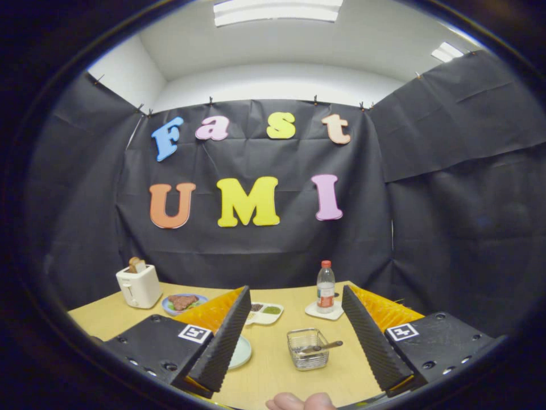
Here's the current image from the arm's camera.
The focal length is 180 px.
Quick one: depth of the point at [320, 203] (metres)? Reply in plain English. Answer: Somewhere near 1.057 m.
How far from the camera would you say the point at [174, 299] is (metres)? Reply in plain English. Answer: Depth: 0.557 m.
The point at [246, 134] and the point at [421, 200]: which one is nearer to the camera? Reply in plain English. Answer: Going with the point at [421, 200].
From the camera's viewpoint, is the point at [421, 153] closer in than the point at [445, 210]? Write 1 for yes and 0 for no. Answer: 0
